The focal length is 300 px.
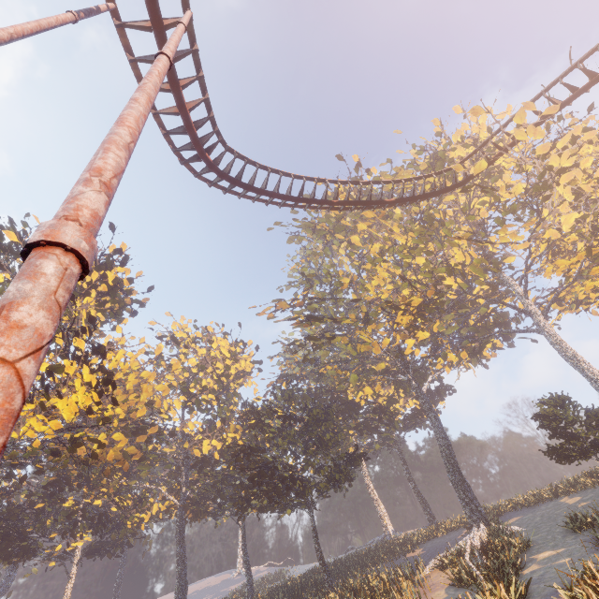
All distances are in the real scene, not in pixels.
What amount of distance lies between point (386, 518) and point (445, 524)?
1089cm

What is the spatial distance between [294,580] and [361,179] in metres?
50.8

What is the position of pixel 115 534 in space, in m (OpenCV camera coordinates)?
(-22.41, 28.69, 36.50)

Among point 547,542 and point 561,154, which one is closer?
point 547,542

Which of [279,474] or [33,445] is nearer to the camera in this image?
[33,445]

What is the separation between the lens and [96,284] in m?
27.5

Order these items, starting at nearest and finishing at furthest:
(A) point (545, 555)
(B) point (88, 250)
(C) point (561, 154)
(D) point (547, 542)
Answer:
(B) point (88, 250), (A) point (545, 555), (D) point (547, 542), (C) point (561, 154)

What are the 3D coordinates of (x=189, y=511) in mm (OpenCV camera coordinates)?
(-13747, 26499, 37438)

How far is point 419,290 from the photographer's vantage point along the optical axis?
91.8 ft

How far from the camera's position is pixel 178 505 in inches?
1441

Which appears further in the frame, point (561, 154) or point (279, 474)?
point (279, 474)

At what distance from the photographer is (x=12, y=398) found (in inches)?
29.0

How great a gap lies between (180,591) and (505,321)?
44.5 meters

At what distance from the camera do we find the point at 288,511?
27844mm

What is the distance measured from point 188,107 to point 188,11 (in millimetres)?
3135

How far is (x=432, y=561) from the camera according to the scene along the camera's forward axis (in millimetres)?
22109

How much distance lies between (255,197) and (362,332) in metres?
16.7

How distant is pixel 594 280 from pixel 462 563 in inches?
838

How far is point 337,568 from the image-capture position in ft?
110

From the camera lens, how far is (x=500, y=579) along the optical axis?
1212 cm

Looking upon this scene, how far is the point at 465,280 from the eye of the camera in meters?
24.3

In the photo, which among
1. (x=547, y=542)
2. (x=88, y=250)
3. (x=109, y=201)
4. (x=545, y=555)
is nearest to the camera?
(x=88, y=250)

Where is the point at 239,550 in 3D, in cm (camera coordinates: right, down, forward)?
(-1466, 6104, 7275)
